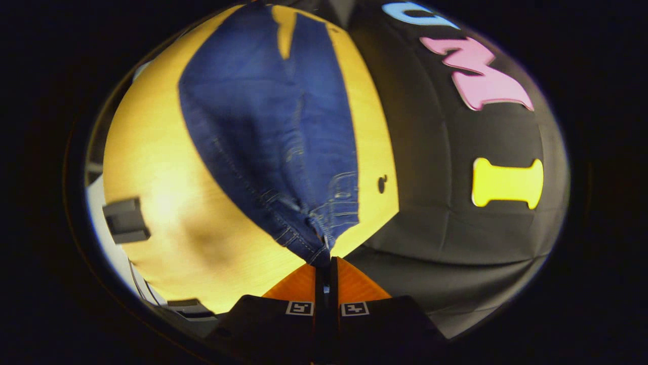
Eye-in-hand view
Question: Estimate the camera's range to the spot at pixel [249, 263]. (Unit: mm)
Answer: 190 mm from the camera.

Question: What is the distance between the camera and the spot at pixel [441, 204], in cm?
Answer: I'd say 42.9 cm.

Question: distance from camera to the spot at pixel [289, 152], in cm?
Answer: About 23.9 cm.

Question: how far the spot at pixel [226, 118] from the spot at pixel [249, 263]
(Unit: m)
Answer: Best guess: 0.230 m.

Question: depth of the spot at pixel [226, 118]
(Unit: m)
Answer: Roughly 0.168 m.

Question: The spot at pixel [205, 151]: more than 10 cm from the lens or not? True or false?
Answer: true

